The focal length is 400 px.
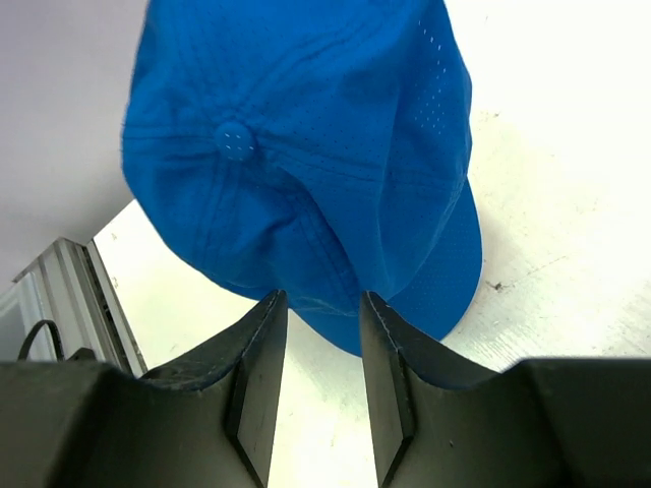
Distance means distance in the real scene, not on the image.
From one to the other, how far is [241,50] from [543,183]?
11.12 inches

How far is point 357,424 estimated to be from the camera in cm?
30.0

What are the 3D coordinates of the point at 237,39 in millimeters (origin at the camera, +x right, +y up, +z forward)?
(-29, 69, 134)

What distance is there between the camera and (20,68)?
0.413 m

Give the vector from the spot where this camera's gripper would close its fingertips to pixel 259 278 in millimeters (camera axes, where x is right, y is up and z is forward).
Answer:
(-25, 3, 28)

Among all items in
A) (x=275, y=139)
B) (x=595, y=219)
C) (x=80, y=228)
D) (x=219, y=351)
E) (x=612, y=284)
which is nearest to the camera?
(x=219, y=351)

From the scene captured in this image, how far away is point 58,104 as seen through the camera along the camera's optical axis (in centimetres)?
45.1

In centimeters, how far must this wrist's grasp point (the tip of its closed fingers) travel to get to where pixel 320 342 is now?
20.2

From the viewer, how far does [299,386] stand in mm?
331

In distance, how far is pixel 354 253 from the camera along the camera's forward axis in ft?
0.527

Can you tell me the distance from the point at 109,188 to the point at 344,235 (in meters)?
0.501

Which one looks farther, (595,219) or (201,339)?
(201,339)

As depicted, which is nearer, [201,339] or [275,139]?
[275,139]

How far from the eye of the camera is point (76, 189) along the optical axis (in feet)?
1.716

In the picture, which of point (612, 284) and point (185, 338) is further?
point (185, 338)

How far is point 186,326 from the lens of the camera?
40.2cm

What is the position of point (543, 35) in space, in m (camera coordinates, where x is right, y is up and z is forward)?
(0.216, 0.203, 0.388)

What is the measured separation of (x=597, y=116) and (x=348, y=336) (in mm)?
276

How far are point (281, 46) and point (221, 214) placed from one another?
0.219ft

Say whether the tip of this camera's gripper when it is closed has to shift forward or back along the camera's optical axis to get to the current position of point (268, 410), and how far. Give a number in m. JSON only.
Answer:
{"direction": "back", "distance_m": 0.041}

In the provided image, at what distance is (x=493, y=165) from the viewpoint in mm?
349

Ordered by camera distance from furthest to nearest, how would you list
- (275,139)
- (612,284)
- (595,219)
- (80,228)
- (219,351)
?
(80,228)
(595,219)
(612,284)
(275,139)
(219,351)

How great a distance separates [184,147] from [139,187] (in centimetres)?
3.2

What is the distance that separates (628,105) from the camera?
0.325m

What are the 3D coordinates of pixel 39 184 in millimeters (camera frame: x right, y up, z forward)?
(-353, 72, 492)

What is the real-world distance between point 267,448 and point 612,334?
10.19 inches

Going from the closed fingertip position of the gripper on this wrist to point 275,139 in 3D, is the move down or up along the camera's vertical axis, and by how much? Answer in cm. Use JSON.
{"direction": "up", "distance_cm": 5.5}
